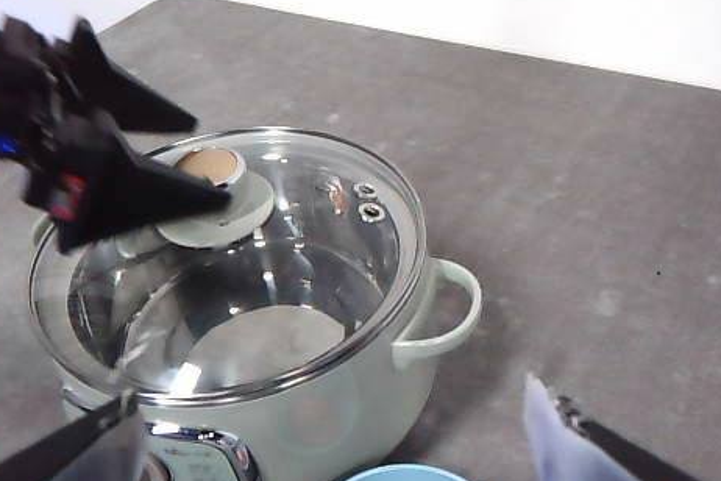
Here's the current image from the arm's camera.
From the camera's view, which way would the lid have to be slid to move it toward the gripper, right or left? Right.
If one arm comes in from the left edge of the photo and another from the right, which arm is farther from the lid, left or right? Right.
